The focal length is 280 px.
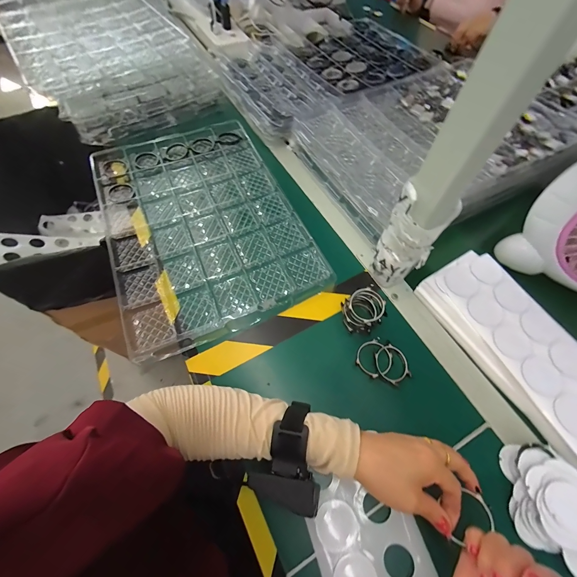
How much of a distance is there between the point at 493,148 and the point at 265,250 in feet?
1.012

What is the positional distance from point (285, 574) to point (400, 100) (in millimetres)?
744

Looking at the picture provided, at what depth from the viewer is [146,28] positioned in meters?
0.604

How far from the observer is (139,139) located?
578 mm

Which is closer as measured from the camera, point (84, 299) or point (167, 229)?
point (167, 229)

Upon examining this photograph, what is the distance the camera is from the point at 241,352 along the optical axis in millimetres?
372

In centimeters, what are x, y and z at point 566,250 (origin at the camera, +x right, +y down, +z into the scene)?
(39.3, -5.4, 39.0)

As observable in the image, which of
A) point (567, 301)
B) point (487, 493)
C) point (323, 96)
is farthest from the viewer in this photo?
point (323, 96)

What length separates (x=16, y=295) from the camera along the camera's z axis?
0.617 m

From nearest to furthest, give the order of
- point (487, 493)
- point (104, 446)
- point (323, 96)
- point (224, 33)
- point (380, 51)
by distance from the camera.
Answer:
point (104, 446) < point (487, 493) < point (323, 96) < point (380, 51) < point (224, 33)

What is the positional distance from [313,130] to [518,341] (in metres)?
0.452

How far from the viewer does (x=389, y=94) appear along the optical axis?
56.0cm

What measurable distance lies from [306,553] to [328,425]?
135mm

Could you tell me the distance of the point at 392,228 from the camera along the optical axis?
344 millimetres

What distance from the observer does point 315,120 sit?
516 millimetres

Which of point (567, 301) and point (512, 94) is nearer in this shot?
point (512, 94)

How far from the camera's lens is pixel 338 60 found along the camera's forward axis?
0.633 m

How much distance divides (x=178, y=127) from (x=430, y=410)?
0.701 meters

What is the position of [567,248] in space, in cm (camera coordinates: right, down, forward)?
(39.2, -5.6, 38.8)

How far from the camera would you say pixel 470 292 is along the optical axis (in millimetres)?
375

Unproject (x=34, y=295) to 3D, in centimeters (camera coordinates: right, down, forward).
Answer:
(-58.3, 1.6, 63.4)

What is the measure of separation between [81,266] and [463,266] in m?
0.776
